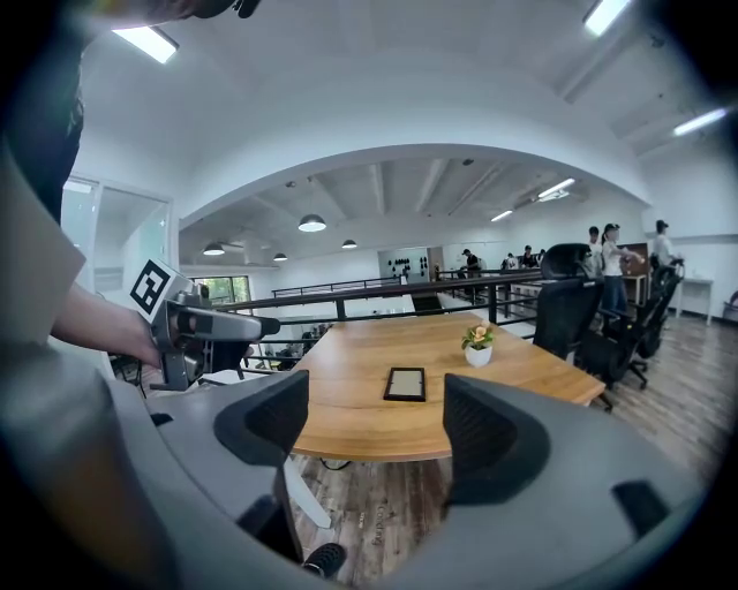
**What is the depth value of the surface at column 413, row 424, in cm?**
32.4

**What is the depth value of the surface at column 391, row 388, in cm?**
45.2

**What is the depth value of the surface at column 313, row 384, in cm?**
51.2

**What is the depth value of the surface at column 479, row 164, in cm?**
293.9

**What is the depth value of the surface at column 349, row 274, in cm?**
615.8

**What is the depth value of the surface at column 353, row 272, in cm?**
614.0

